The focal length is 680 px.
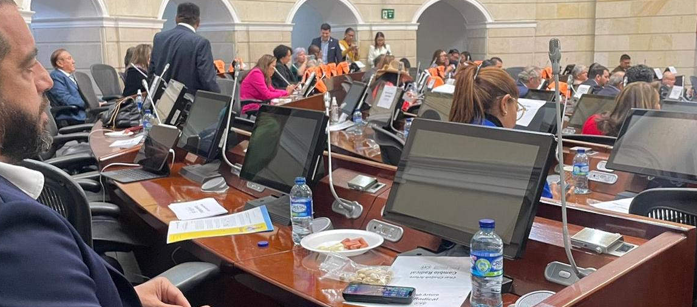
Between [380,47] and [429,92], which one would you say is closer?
[429,92]

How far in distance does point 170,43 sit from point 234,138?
2.12 meters

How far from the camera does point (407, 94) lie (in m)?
6.33

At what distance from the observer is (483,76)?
2600 mm

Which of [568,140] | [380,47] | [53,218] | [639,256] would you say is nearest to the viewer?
[53,218]

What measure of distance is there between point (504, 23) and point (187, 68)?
10700 mm

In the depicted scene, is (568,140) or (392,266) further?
(568,140)

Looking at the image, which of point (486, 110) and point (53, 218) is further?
point (486, 110)

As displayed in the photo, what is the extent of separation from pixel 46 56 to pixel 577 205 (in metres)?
9.15

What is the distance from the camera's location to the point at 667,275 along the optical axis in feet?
4.46

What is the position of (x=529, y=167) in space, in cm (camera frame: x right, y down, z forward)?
(41, 3, 156)

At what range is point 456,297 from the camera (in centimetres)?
144

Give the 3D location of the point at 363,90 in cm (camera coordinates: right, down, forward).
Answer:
(12, -49, 535)

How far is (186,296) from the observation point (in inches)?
69.0

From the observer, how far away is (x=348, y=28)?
12.9m

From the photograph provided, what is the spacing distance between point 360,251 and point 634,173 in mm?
1503

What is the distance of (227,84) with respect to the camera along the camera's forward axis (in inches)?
242

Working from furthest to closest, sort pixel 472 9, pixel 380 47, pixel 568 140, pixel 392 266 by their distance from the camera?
pixel 472 9, pixel 380 47, pixel 568 140, pixel 392 266

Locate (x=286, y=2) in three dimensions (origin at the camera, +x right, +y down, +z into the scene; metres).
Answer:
(-1.10, -2.64, 12.00)

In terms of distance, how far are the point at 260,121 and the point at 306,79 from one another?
5419mm

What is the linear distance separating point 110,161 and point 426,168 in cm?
213

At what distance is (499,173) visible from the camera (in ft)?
5.30

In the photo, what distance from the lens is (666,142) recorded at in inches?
107
